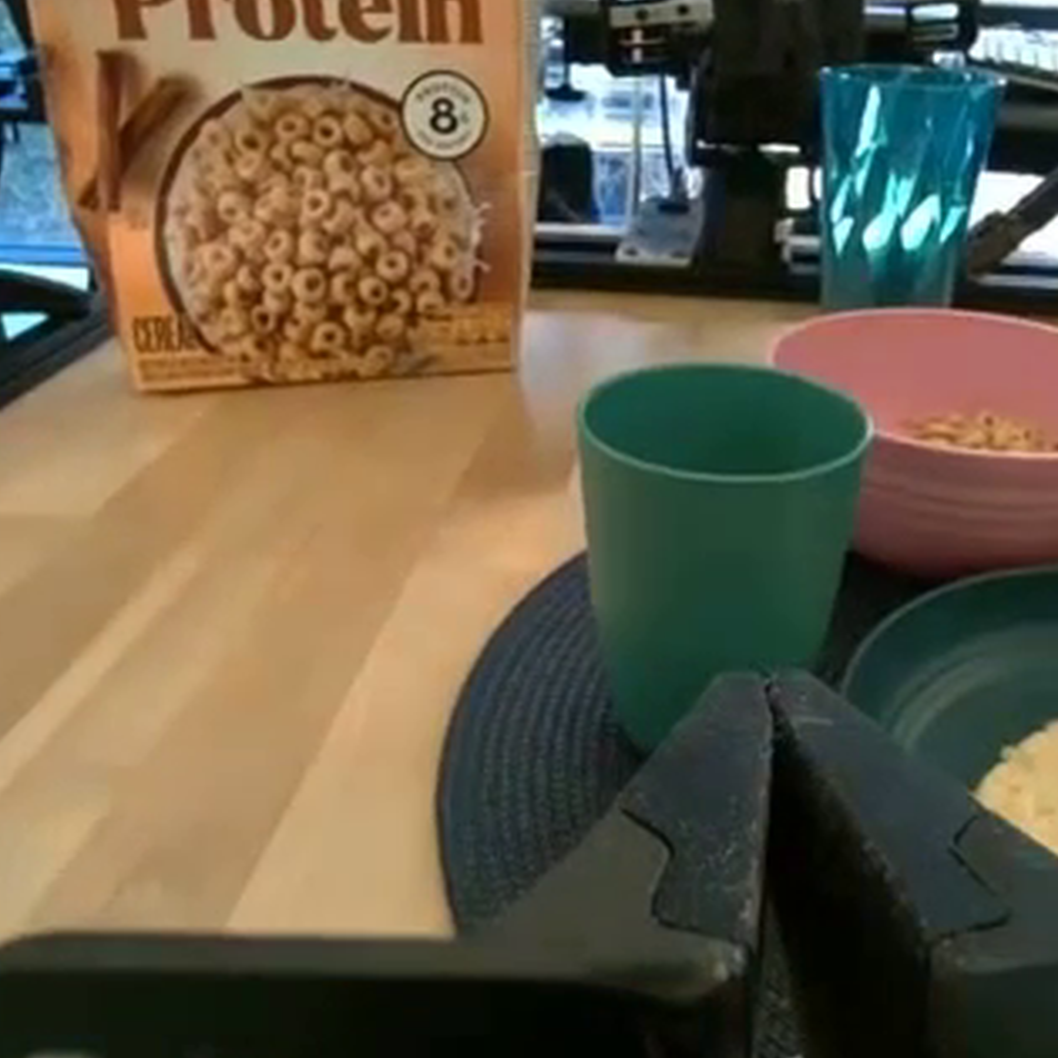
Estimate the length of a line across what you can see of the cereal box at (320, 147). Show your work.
Actual size ≈ 21.7 cm
Opposite edges: (58, 147), (525, 147)
Size in the image = 525 - 58 = 467 px
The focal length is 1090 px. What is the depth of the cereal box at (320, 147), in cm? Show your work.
Distance = focal length · actual size / size in the image = 1090 · 21.7 / 467 = 50.6 cm
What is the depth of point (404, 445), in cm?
50.9
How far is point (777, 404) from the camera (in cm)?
31.9
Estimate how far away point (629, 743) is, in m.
0.32
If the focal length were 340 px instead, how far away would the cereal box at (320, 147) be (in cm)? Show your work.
Distance = focal length · actual size / size in the image = 340 · 21.7 / 467 = 15.8 cm
